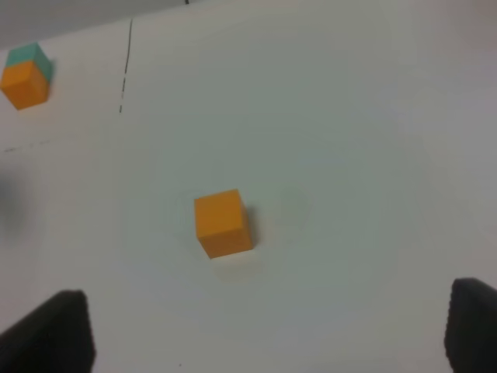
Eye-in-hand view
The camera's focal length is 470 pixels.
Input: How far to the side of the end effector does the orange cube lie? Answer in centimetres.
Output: 2.3 centimeters to the left
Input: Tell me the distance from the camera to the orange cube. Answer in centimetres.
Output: 38.1 centimeters
